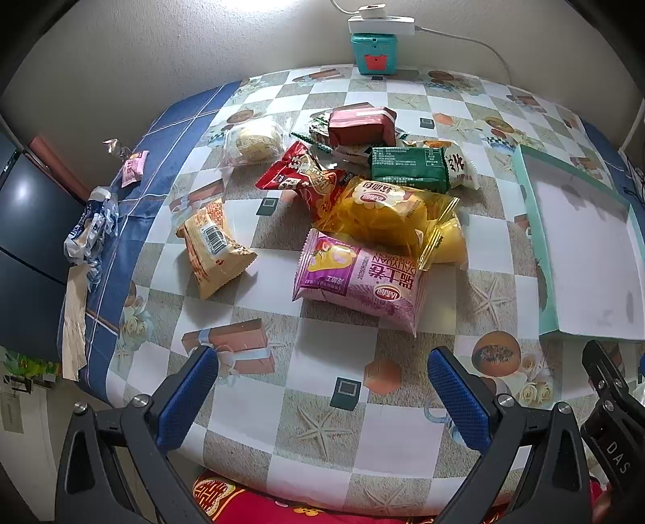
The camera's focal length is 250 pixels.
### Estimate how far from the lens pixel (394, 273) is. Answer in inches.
6.7

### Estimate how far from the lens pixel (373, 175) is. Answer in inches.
8.1

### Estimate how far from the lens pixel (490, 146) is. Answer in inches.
9.4

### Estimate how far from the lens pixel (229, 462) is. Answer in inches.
6.5

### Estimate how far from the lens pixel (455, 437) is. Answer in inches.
5.7

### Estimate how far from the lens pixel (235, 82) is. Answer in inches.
16.9

